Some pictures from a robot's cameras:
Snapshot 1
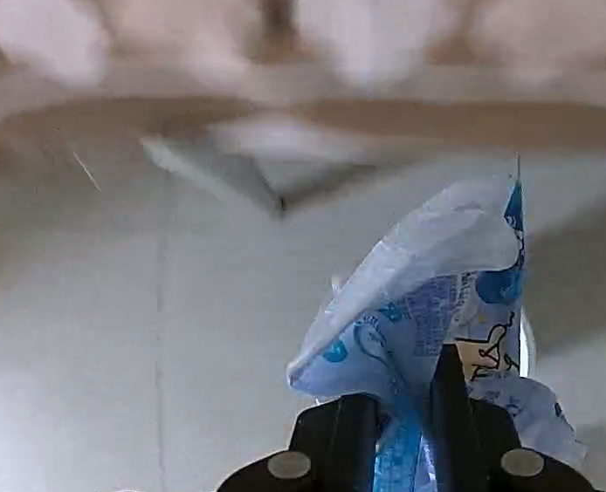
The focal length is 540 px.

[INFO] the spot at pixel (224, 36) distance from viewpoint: 172 millimeters
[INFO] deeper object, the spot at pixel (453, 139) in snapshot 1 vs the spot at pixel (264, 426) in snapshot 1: the spot at pixel (264, 426) in snapshot 1
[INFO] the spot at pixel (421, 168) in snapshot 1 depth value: 853 millimeters
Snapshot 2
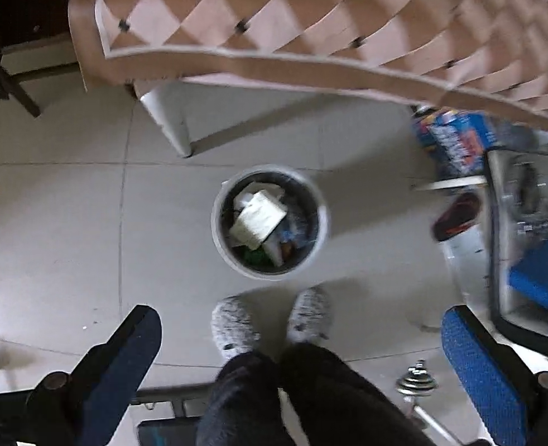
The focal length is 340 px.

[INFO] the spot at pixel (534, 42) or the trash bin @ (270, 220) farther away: the trash bin @ (270, 220)
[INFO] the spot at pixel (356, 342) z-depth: 1001 millimeters
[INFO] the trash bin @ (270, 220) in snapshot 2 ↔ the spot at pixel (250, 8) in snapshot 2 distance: 480 millimeters
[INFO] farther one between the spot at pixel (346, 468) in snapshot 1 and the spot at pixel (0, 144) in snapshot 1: the spot at pixel (0, 144) in snapshot 1
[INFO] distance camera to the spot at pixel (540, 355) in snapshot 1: 792 millimeters
